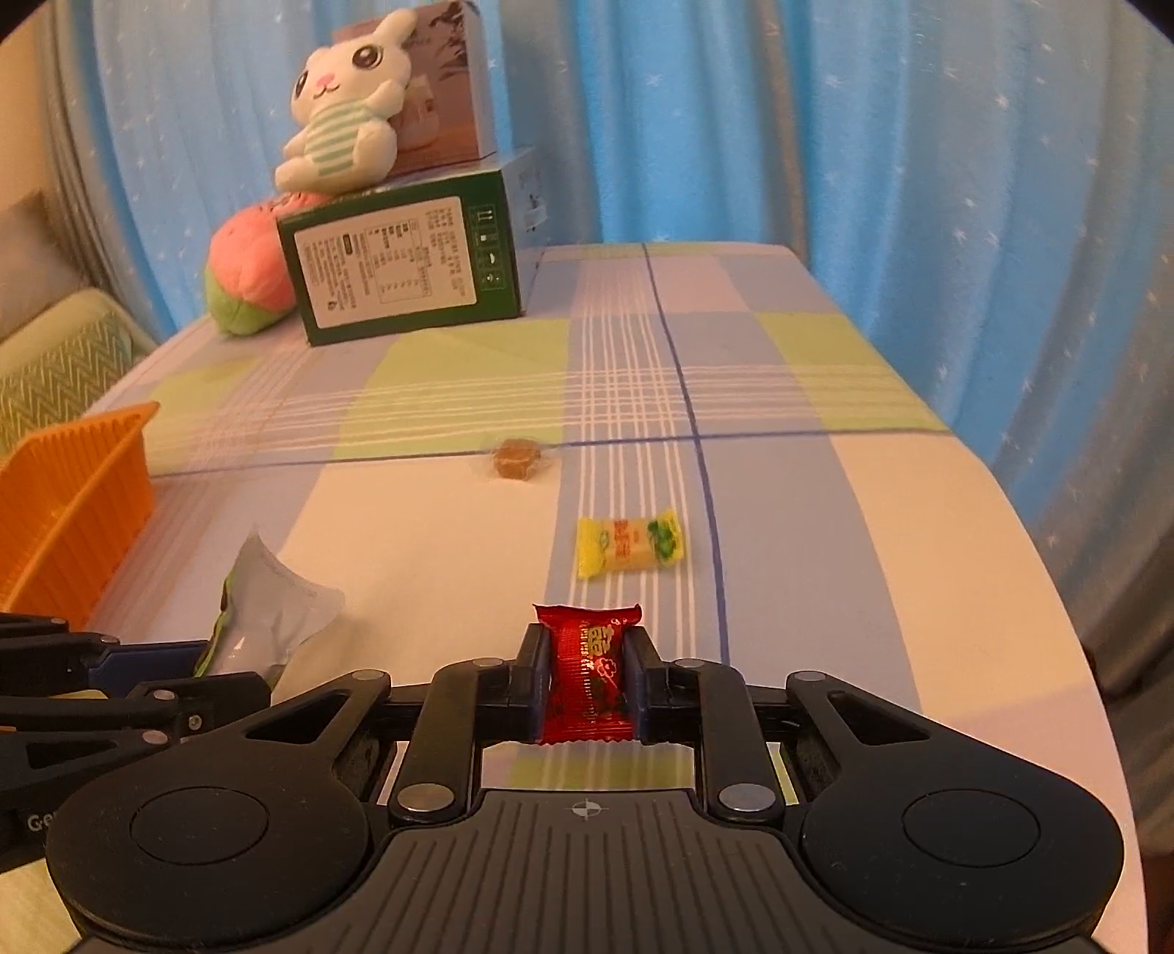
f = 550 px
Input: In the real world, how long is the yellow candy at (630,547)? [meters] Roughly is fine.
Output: 0.05 meters
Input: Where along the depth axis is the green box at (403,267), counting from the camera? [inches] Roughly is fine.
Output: 16 inches
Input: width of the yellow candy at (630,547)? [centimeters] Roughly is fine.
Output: 2 centimeters
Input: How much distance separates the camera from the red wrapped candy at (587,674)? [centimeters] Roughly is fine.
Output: 13 centimeters
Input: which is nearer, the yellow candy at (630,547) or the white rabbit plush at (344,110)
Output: the yellow candy
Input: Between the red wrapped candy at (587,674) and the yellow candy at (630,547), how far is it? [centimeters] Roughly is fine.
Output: 10 centimeters
